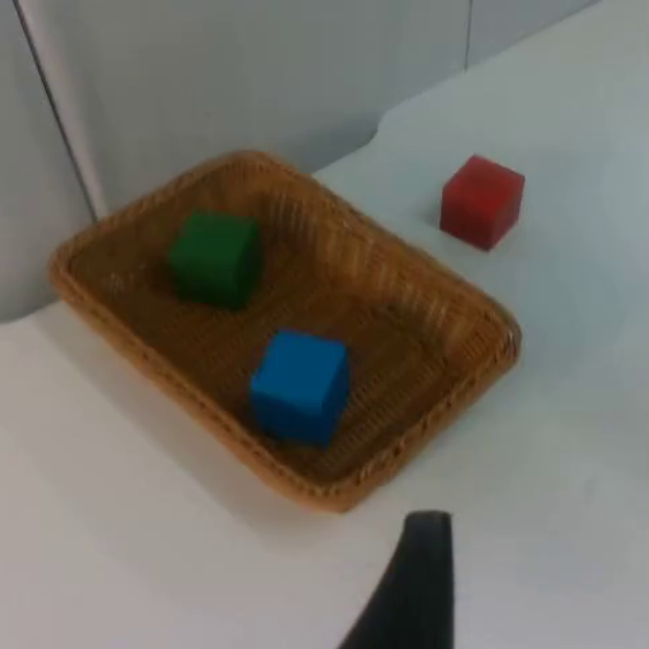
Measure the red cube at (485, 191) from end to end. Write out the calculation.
True size ≈ 6.6 cm
Edges: (462, 239), (499, 165)
Size in the image = sqrt((499 - 462)^2 + (239 - 165)^2) = 83 px
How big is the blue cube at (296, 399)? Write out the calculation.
True size ≈ 7.0 cm
Edges: (288, 440), (311, 336)
Size in the image = sqrt((311 - 288)^2 + (440 - 336)^2) = 107 px
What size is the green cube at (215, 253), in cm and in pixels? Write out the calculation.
True size ≈ 6.6 cm
Edges: (207, 303), (223, 213)
Size in the image = sqrt((223 - 207)^2 + (303 - 213)^2) = 91 px
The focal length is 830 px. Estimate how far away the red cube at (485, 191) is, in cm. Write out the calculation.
Depth = focal length * true size / size in the image = 830 * 6.6 / 83 = 66.0 cm
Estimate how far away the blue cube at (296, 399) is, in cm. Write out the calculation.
Depth = focal length * true size / size in the image = 830 * 7.0 / 107 = 54.3 cm
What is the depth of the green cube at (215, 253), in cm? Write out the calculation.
Depth = focal length * true size / size in the image = 830 * 6.6 / 91 = 60.2 cm
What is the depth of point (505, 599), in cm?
49.5
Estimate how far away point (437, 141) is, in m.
0.776
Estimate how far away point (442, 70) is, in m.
0.821
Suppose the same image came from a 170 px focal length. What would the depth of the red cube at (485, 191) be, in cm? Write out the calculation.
Depth = focal length * true size / size in the image = 170 * 6.6 / 83 = 13.5 cm
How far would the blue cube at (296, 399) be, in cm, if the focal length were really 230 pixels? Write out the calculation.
Depth = focal length * true size / size in the image = 230 * 7.0 / 107 = 15.0 cm
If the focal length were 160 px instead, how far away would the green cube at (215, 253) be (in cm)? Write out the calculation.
Depth = focal length * true size / size in the image = 160 * 6.6 / 91 = 11.6 cm
